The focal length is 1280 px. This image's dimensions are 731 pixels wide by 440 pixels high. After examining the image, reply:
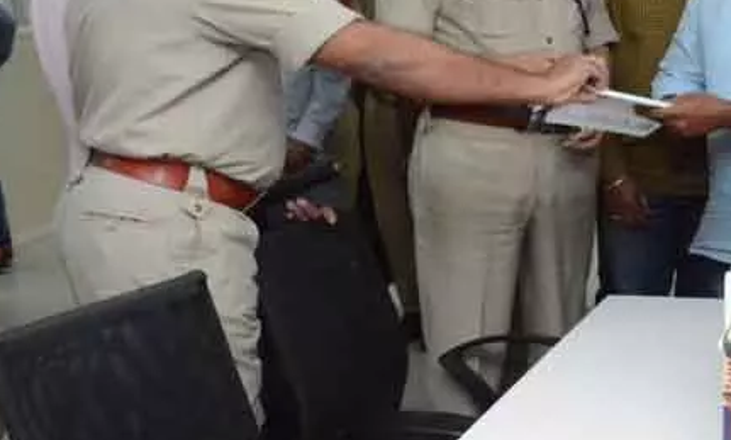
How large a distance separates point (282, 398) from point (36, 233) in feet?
14.8

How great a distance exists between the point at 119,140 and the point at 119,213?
127 millimetres

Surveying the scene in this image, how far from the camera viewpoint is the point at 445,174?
3007mm

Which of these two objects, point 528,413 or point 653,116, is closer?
point 528,413

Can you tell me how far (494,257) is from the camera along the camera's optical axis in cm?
305

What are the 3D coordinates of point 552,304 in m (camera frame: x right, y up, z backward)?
(0.46, -0.21, -3.17)

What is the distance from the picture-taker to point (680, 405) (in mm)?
1836

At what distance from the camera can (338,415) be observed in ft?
7.77

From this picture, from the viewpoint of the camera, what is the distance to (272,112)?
94.6 inches

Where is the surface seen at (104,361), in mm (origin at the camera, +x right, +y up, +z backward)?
(-354, -192, -1824)

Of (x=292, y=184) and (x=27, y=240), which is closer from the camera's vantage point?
(x=292, y=184)

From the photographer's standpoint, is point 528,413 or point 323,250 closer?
point 528,413

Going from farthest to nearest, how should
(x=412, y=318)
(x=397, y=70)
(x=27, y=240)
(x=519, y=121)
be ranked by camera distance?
(x=27, y=240) → (x=412, y=318) → (x=519, y=121) → (x=397, y=70)

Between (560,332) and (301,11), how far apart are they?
133 cm

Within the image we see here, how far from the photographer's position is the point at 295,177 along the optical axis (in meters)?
3.45

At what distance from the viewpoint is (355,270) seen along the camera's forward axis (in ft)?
8.21

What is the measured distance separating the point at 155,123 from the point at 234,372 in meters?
0.50

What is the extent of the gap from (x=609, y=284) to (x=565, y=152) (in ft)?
1.91

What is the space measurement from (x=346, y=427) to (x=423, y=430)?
0.14 meters

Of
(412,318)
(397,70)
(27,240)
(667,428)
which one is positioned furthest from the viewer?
(27,240)

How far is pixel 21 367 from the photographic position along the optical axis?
1.70 m

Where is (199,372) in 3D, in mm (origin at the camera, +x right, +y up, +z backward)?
(-244, -226, -1963)

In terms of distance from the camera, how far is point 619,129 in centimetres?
258
